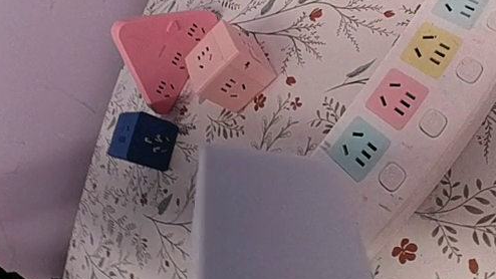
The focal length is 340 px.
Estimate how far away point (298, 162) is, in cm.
7.3
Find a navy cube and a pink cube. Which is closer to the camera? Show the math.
Navy cube: pixel (145, 137), depth ≈ 39.0 cm
Pink cube: pixel (229, 67), depth ≈ 29.9 cm
Compare the depths: 29.9 < 39.0
Closer to the camera: pink cube
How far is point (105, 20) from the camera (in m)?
0.660
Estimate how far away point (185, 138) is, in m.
0.406
